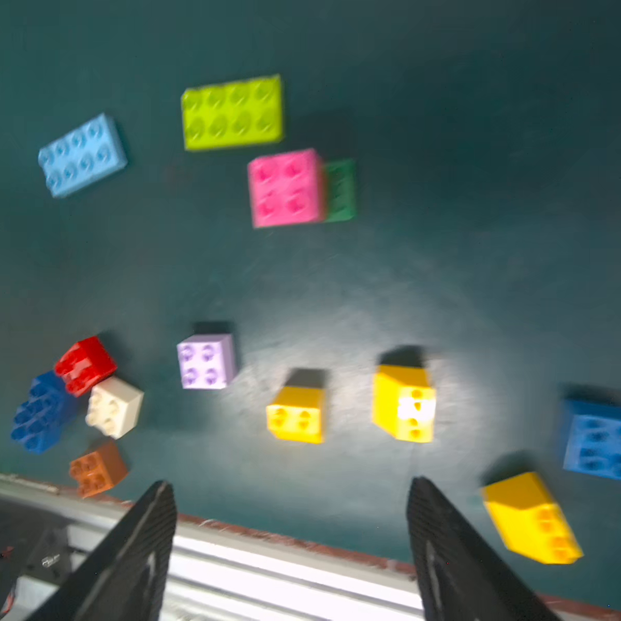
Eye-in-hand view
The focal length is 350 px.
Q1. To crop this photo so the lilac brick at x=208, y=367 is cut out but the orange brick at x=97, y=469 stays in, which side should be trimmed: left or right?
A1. right

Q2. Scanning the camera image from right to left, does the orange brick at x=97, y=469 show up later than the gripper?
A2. yes

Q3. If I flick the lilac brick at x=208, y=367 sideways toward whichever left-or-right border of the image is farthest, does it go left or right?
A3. right

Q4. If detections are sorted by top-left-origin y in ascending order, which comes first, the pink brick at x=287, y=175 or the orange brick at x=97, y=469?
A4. the pink brick

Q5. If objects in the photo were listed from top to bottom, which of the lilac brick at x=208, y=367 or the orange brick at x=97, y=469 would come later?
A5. the orange brick

